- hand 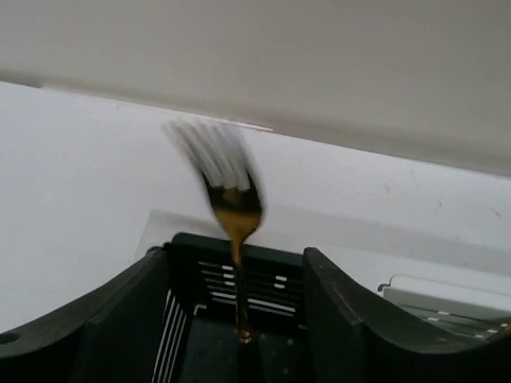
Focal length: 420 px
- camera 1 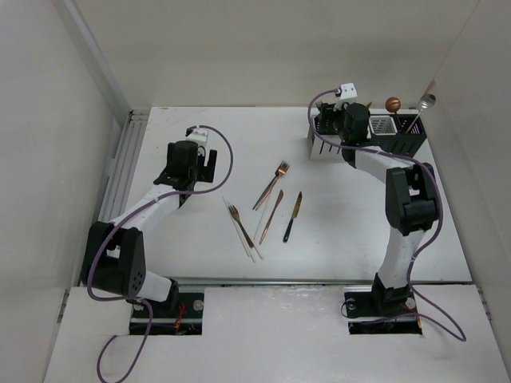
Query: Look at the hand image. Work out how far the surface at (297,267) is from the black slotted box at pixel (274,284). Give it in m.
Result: approximately 0.025 m
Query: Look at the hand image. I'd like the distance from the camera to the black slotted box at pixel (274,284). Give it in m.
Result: approximately 0.195 m
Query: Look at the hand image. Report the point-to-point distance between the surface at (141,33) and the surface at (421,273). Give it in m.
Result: approximately 0.277 m
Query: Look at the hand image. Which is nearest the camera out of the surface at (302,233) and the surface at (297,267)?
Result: the surface at (297,267)
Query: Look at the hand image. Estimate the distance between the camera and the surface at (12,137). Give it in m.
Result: approximately 0.368 m
